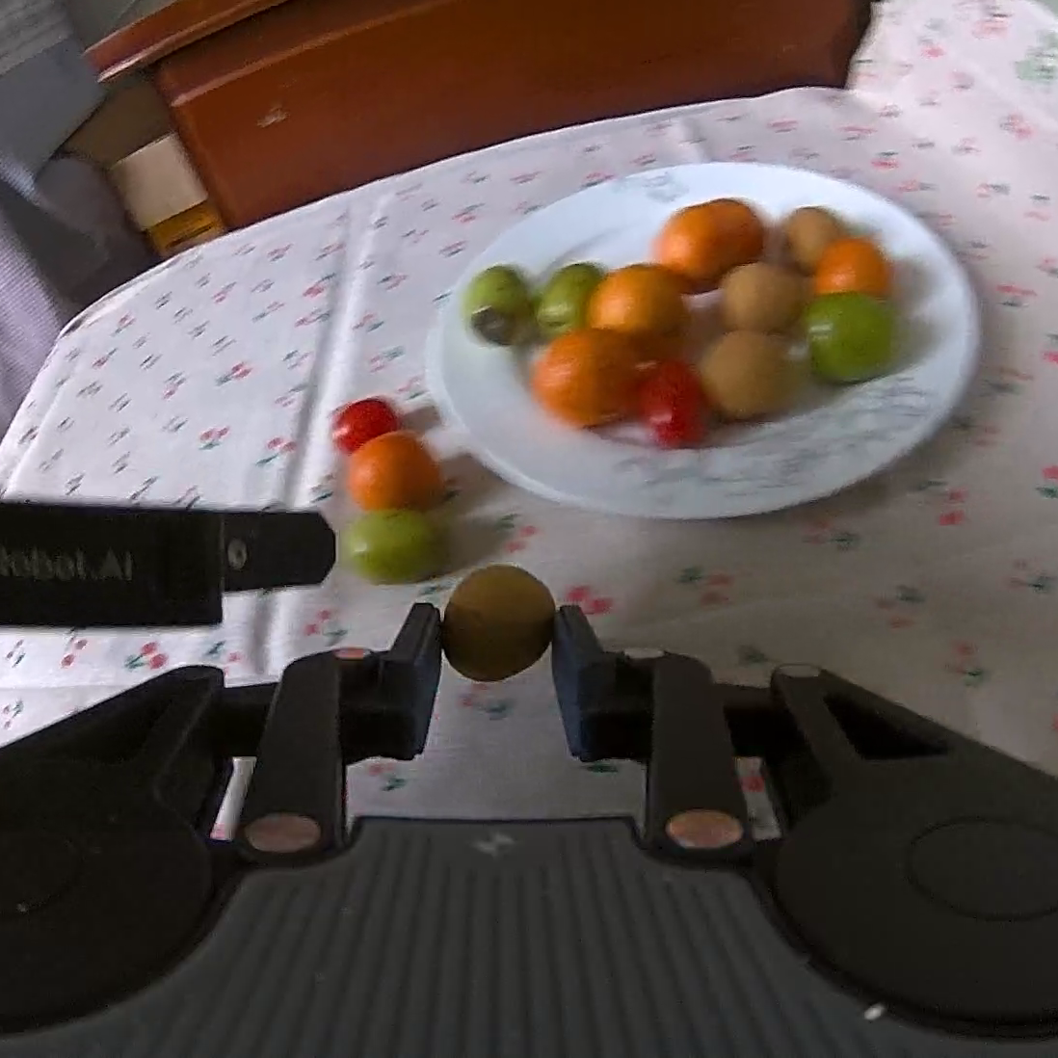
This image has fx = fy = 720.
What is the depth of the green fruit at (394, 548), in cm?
21.7
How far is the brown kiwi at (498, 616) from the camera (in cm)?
14.5
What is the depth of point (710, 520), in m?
0.201
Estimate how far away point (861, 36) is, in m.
0.342
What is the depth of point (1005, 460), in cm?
18.0
